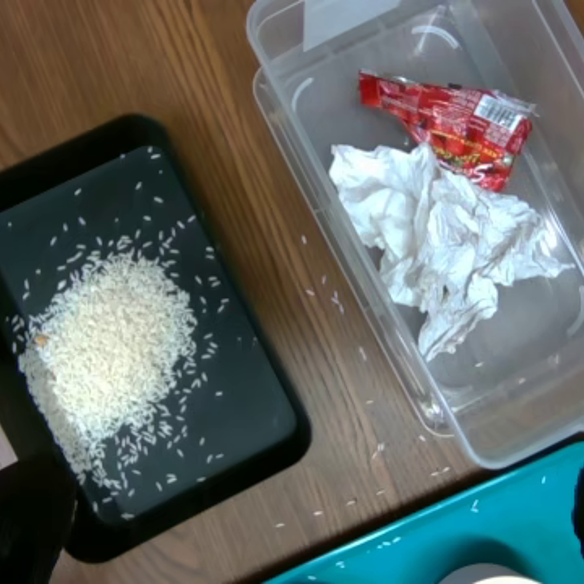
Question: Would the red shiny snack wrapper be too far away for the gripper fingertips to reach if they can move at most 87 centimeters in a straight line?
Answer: no

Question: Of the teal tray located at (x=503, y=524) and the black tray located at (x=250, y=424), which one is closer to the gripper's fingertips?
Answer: the black tray

